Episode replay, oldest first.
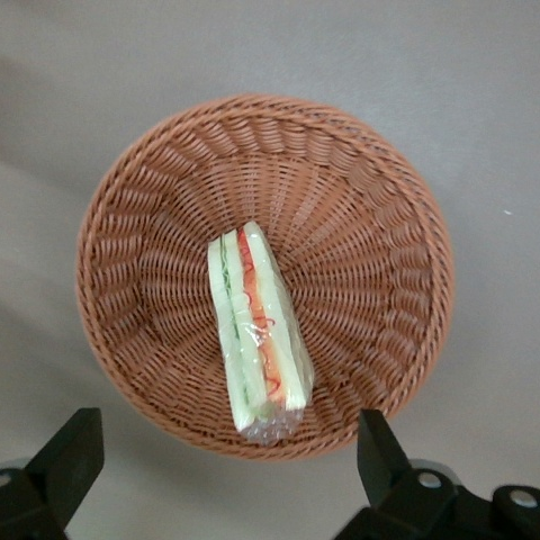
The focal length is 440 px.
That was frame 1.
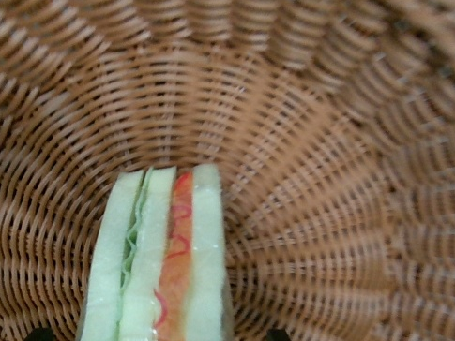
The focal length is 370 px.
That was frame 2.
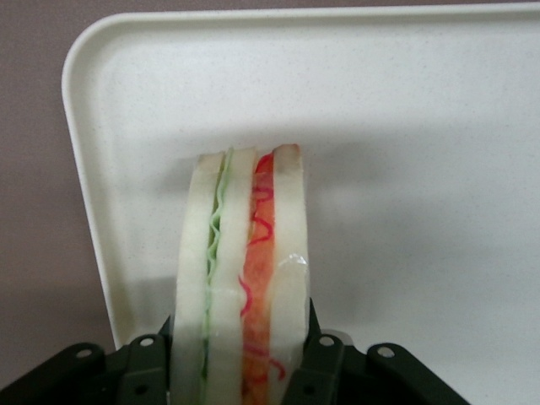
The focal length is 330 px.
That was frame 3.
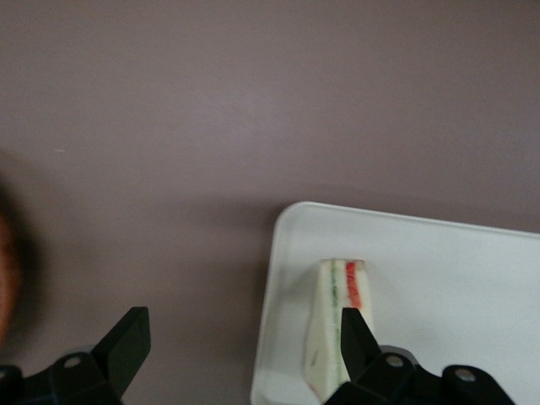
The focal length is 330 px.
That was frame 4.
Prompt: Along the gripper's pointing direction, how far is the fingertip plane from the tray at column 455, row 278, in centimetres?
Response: 19.7 centimeters.

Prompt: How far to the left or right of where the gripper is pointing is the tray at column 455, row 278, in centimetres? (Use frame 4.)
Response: 22.2 centimeters to the right.

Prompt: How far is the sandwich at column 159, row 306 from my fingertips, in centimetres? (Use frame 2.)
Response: 4.6 centimeters.

